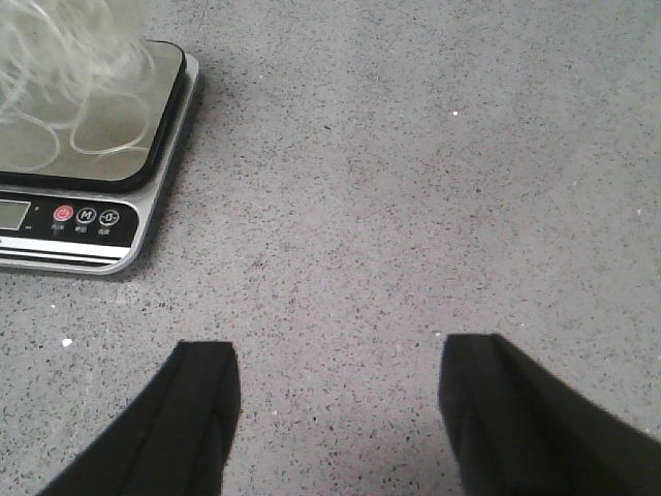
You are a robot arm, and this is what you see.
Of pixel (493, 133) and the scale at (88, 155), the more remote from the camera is pixel (493, 133).
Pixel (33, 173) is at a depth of 325 millimetres.
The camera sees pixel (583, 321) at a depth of 320 millimetres.
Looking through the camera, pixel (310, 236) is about 348 millimetres away.
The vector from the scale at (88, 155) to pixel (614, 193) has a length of 370 millimetres.
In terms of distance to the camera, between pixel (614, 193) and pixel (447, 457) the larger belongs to pixel (614, 193).
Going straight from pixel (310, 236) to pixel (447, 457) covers 159 millimetres.
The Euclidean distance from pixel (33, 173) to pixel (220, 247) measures 125 millimetres.
